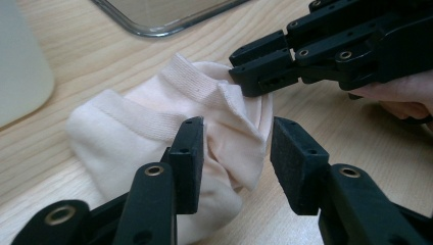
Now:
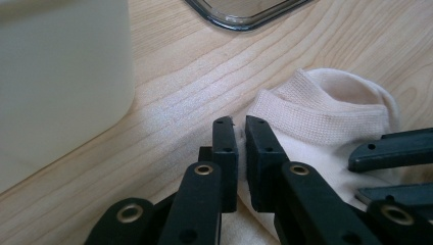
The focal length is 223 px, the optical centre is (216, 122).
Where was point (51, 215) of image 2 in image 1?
out of view
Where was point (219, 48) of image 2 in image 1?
[137, 52]
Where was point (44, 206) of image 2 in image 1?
out of view
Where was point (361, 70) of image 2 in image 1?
hidden
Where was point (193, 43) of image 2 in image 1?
[115, 49]
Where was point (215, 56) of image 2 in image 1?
[134, 58]
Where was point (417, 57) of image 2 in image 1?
hidden
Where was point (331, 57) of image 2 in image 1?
hidden
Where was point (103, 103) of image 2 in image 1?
[12, 87]
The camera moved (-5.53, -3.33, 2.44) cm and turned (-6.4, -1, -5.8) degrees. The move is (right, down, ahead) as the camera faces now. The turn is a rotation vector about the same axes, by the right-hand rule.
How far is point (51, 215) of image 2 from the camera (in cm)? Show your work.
Match in image 1: out of view, so can't triangulate
Depth ≈ 8.9 cm
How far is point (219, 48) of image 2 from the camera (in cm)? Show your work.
Match in image 1: (137, 52)
Lens distortion: small
Without the rotation = (137, 52) rotated by (6.4, 1, 5.8) degrees = (147, 16)
Disparity in x = 147 - 219 = -72 px
Pixels from centre = 147 - 216 = -69 px
Depth = (focal length · move right - pixels from centre · move ahead) / disparity = (223 · (-5.53) - (-69) · 2.44) / (-72) = (-1233.19 - (-168.36)) / (-72) = -1064.83 / (-72) = 14.8 cm
